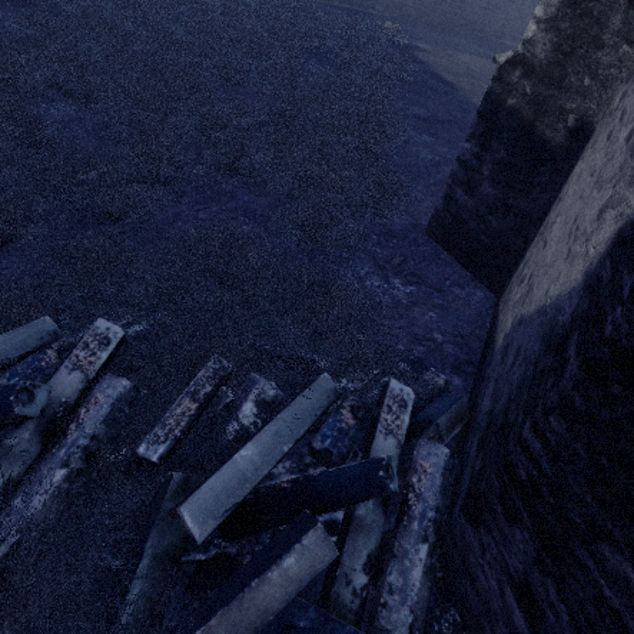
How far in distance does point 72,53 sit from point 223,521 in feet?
22.9

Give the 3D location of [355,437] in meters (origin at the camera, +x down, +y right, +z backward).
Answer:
(0.77, 0.27, -3.10)

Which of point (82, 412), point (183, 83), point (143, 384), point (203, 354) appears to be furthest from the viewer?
point (183, 83)

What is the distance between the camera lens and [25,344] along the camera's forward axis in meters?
3.19

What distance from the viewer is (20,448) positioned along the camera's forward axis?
107 inches

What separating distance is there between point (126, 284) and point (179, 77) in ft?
14.4

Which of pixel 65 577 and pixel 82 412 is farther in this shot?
pixel 82 412

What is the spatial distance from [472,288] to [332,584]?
3520mm

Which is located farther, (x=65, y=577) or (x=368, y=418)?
(x=368, y=418)

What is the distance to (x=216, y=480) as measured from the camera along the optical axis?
8.58 ft

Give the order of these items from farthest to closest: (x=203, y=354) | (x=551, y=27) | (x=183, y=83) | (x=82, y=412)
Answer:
1. (x=183, y=83)
2. (x=551, y=27)
3. (x=203, y=354)
4. (x=82, y=412)

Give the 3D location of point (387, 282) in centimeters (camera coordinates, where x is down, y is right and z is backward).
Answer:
(-39, 78, -490)

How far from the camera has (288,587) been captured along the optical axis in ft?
7.51

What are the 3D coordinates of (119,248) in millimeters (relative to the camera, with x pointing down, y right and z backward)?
(-582, -1584, -3840)

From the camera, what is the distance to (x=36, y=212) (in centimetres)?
426

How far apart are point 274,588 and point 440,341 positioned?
2.74 meters

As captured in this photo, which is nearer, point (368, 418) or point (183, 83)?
point (368, 418)

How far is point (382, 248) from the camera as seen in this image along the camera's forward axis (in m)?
5.34

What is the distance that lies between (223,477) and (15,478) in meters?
1.07

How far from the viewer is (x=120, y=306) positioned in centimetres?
370

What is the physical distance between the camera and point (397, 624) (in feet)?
8.00

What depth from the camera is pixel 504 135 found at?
441 cm

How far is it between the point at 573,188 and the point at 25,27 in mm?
8280
